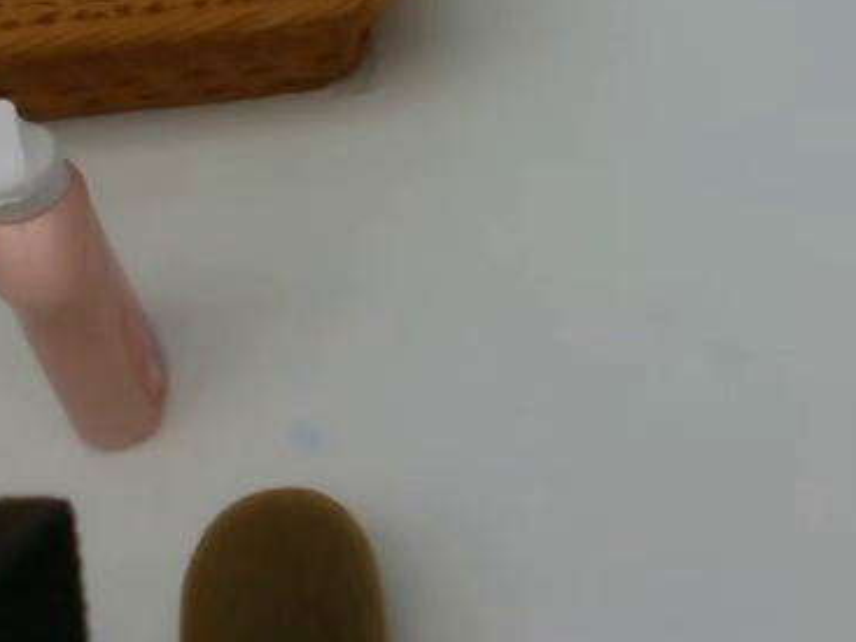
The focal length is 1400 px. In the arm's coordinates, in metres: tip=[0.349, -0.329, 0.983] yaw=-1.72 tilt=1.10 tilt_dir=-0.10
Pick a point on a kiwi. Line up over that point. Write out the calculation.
Kiwi: pixel (283, 619)
Going straight down, the gripper lands: below the image
Offset right in the image ~ -0.081 m
Offset up in the image ~ 0.102 m
Image right, in the arm's axes = (cos(yaw), sin(yaw)) = (cos(-1.72), sin(-1.72)) = (-0.149, -0.989)
Image up, in the arm's axes = (-sin(yaw), cos(yaw)) = (0.989, -0.149)
Move = offset right * image right + offset up * image up = -0.081 * (-0.149, -0.989) + 0.102 * (0.989, -0.149) = (0.113, 0.065) m
New position = tip + move = (0.349, -0.329) + (0.113, 0.065) = (0.462, -0.264) m
Length of the move = sqrt(0.113**2 + 0.065**2) = 0.130 m
Already lined up (within 0.02 m)? 0.130 >= 0.02, so no
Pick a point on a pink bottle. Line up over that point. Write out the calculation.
Pink bottle: pixel (66, 302)
Going straight down, the gripper lands: below the image
Offset right in the image ~ -0.140 m
Offset up in the image ~ 0.178 m
Image right, in the arm's axes = (cos(yaw), sin(yaw)) = (cos(-1.72), sin(-1.72)) = (-0.149, -0.989)
Image up, in the arm's axes = (-sin(yaw), cos(yaw)) = (0.989, -0.149)
Move = offset right * image right + offset up * image up = -0.140 * (-0.149, -0.989) + 0.178 * (0.989, -0.149) = (0.197, 0.112) m
New position = tip + move = (0.349, -0.329) + (0.197, 0.112) = (0.546, -0.217) m
Length of the move = sqrt(0.197**2 + 0.112**2) = 0.227 m
Already lined up (within 0.02 m)? 0.227 >= 0.02, so no
